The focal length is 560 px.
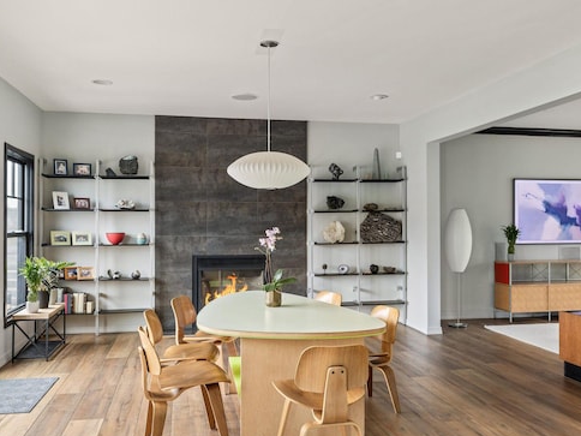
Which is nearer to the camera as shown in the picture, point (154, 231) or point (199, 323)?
point (199, 323)

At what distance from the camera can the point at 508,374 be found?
16.8 feet

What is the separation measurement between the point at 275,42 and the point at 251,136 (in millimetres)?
3142

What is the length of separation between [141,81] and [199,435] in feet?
11.4

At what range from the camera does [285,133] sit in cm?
758

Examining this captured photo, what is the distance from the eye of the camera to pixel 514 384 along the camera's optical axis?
15.6ft

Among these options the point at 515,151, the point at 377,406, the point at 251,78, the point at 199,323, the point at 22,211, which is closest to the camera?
the point at 199,323

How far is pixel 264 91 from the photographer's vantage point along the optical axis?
5952 millimetres

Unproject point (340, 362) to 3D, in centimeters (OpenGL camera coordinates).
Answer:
(25, -72, -281)

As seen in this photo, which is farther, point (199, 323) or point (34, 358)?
point (34, 358)

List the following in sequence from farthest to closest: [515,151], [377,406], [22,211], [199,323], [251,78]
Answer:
[515,151] → [22,211] → [251,78] → [377,406] → [199,323]

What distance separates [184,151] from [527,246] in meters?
5.12

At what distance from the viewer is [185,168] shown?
729cm

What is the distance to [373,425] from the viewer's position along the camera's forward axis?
12.4ft

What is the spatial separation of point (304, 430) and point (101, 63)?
3621 millimetres

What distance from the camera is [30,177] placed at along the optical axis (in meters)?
6.63

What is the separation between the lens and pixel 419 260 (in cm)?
732

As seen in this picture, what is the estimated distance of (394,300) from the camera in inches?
305

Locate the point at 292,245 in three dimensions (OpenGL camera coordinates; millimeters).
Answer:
(25, -372, -7577)

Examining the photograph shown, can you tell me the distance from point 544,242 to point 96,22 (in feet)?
22.7

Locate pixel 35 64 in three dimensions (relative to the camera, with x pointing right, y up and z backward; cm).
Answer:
(-223, 134, -498)

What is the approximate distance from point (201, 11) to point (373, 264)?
4.71 m

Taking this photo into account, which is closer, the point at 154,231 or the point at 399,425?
the point at 399,425
